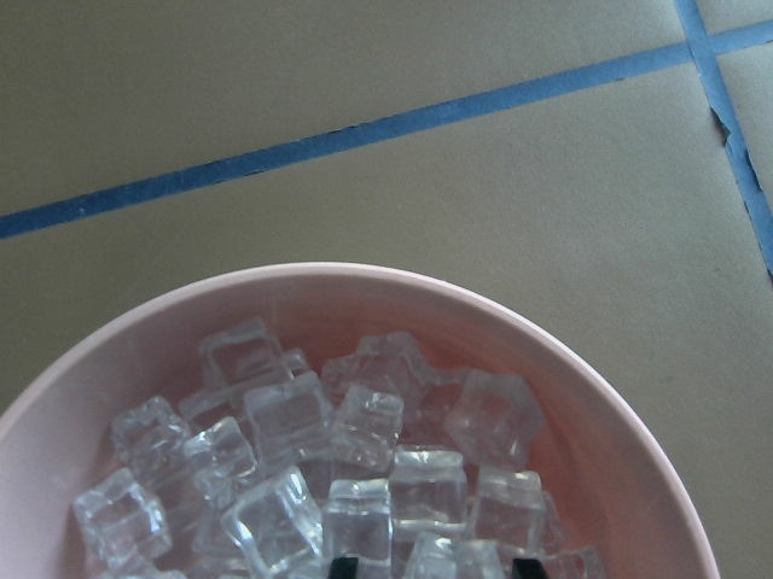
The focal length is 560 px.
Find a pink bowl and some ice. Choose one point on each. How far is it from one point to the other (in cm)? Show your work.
Pink bowl: at (619, 491), depth: about 16.0 cm
Ice: at (272, 521), depth: about 17.0 cm
Difference in the image plane: about 10.2 cm
Depth difference = 17.0 - 16.0 = 1.0 cm
Total distance = sqrt(difference in the image plane^2 + depth difference^2) = sqrt(10.2^2 + 1.0^2) = 10.2 cm
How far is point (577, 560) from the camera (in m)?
0.18
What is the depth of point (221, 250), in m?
0.24
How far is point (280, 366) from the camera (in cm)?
18.3
